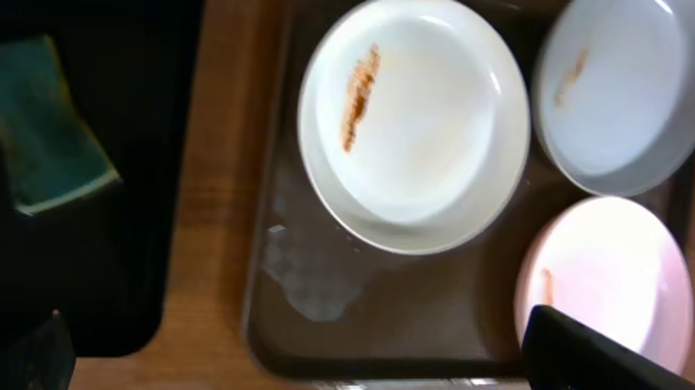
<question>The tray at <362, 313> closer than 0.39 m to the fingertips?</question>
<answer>Yes</answer>
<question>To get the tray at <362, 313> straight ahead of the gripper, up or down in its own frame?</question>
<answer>down</answer>
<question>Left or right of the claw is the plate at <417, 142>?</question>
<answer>right</answer>
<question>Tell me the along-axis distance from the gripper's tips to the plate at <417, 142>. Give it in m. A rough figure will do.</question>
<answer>0.26</answer>
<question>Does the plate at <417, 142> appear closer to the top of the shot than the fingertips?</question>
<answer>Yes</answer>
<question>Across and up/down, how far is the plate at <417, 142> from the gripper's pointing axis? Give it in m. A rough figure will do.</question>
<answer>0.09 to the right, 0.07 down</answer>
